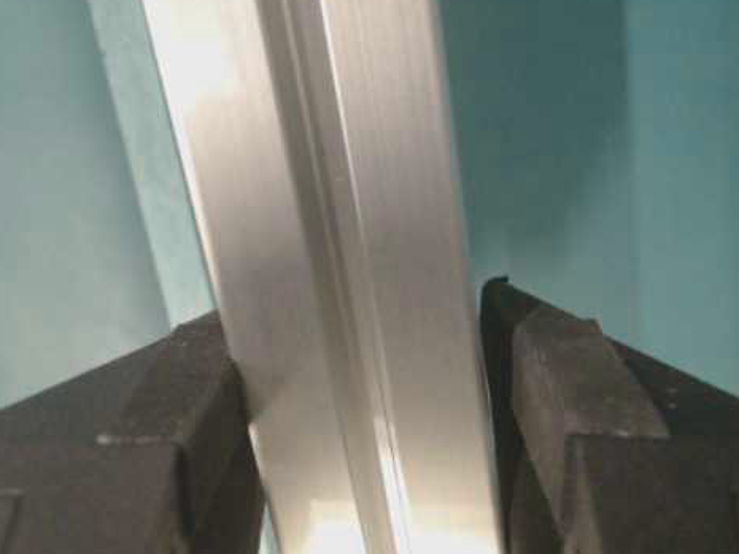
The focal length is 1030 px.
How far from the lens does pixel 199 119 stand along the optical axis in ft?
0.371

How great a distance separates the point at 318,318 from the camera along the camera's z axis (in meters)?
0.120

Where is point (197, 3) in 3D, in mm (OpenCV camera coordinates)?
(-18, -29, 109)

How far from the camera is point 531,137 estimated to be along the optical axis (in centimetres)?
24.3

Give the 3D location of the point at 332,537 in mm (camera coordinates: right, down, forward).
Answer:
(-5, 33, 131)

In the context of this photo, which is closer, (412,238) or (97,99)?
(412,238)

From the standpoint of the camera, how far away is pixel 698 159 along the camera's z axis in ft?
0.806

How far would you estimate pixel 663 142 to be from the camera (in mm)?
244

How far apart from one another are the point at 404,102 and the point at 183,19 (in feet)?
0.083

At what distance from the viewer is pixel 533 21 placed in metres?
0.233

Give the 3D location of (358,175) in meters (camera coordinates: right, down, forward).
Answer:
(-0.001, -0.011, 0.117)

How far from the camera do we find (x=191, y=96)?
0.112 metres

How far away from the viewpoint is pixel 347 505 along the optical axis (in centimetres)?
12.9

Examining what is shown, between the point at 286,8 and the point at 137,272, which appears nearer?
the point at 286,8

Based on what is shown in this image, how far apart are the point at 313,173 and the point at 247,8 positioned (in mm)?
20

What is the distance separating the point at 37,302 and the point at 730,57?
0.174 metres

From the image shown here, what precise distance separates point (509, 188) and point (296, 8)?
0.143 metres

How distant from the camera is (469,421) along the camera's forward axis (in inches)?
4.97

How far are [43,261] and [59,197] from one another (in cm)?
1.7

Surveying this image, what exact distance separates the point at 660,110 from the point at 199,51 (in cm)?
15.7

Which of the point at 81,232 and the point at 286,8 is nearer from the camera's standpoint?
the point at 286,8
